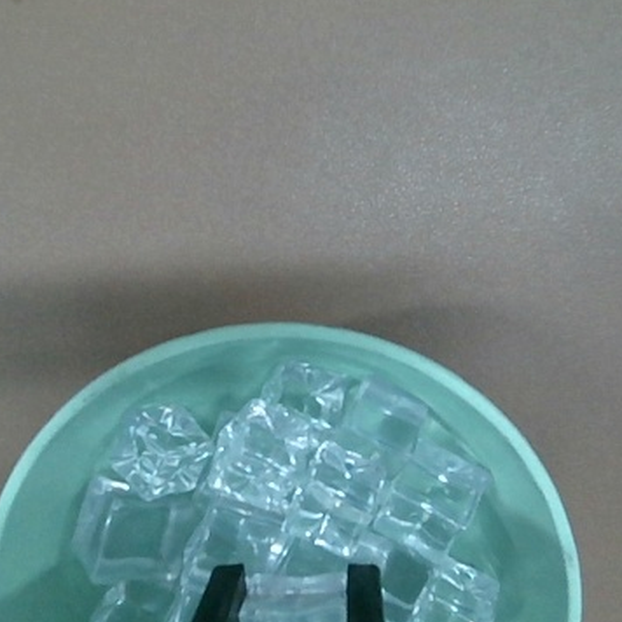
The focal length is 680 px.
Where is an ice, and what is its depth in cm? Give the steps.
Position in the image: (163, 451)
Endpoints: (139, 494), (183, 407)
Size in pixels = √((183 − 139)² + (494 − 407)²) = 97 px
Actual size ≈ 2.5 cm
Distance from the camera = focal length × actual size ÷ size in pixels = 680 × 2.5 ÷ 97 = 17.5 cm
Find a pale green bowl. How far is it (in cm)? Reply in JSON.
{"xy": [39, 600], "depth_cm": 16.3}
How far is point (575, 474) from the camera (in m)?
0.203
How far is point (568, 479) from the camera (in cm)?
20.4
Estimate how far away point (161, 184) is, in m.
0.187
